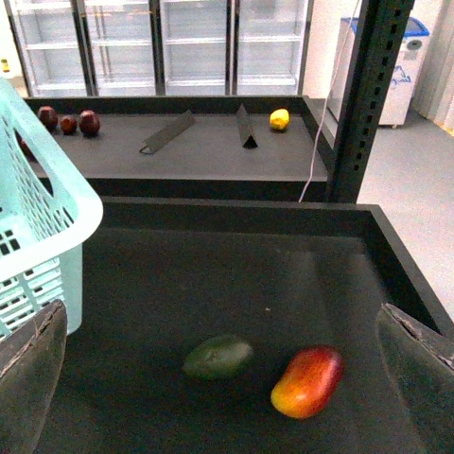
What's the depth of the avocado in this frame?

503 mm.

Give me the longest visible dimension of the avocado.

93 mm.

Please check if the avocado's width goes beyond 26 mm. (Y/N)

Y.

Report the point-to-point distance between the oblong red-and-yellow fruit near (307, 380) and the avocado near (218, 357).

116 mm.

